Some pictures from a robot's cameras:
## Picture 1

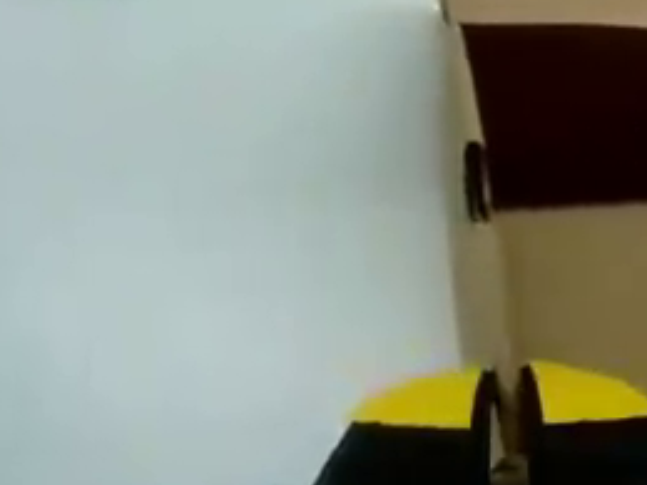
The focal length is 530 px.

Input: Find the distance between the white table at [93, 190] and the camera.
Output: about 11.0 in
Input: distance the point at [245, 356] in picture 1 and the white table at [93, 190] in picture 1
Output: about 5.3 in
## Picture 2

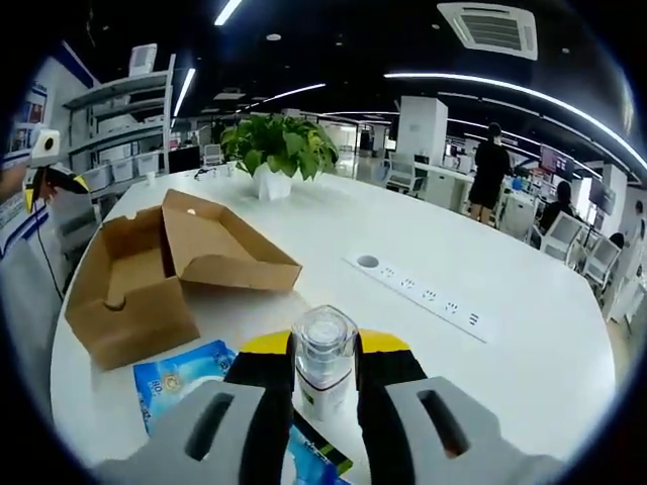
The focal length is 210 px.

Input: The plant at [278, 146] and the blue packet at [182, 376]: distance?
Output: about 23.2 in
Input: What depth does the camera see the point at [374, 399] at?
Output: about 2.2 in
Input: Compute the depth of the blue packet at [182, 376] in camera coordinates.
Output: about 4.7 in
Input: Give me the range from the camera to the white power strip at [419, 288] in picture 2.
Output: about 12.3 in
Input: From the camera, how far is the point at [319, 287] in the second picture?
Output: about 12.1 in
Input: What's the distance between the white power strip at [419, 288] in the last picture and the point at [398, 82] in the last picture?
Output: about 208.6 in
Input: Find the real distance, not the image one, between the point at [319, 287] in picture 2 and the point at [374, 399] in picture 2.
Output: about 10.0 in
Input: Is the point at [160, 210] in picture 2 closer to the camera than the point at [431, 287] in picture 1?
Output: no
